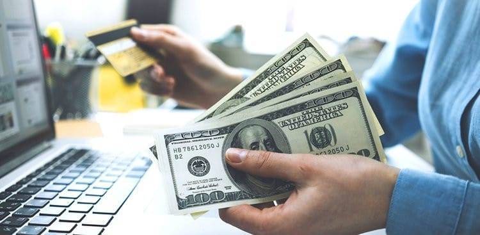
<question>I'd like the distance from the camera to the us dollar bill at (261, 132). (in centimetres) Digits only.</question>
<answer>47.7</answer>
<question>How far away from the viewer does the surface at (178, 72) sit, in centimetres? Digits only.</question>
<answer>71.7</answer>
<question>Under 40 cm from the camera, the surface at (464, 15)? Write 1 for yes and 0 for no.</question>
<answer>0</answer>
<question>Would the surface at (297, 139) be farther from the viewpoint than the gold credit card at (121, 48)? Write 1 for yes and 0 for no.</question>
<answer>0</answer>
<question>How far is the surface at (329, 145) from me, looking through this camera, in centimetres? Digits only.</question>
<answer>47.4</answer>
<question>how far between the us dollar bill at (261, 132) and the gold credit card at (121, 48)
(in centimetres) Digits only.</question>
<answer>23.3</answer>
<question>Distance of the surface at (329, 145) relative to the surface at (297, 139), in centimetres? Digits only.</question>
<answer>2.5</answer>
